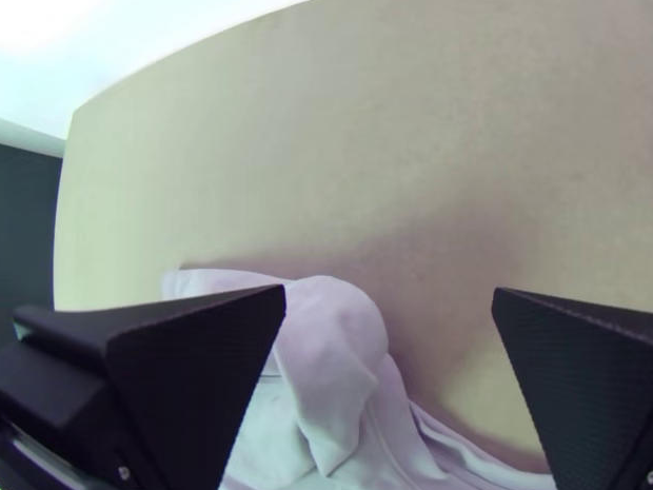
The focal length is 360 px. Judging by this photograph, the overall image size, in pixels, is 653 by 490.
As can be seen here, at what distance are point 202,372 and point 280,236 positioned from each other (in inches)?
6.84

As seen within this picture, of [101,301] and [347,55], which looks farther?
[101,301]

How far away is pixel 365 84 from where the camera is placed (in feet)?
0.690

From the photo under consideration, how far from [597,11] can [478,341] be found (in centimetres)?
20.1

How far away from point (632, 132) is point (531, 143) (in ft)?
0.187

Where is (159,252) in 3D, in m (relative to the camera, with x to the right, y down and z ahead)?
(-0.166, 0.011, 0.333)

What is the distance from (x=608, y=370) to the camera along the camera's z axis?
0.159ft

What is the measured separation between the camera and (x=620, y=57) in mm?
124

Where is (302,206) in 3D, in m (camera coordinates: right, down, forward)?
(-0.015, -0.025, 0.234)

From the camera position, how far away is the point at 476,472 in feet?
0.546

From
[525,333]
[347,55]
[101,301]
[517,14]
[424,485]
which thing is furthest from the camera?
[101,301]

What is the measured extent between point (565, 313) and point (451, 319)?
0.392 ft

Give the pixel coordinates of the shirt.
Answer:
(330, 386)

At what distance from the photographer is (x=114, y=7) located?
0.286m

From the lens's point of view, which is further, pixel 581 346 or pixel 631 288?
pixel 631 288

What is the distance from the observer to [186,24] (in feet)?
1.057

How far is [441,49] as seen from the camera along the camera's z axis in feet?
0.598

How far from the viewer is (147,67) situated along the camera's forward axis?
15.30 inches
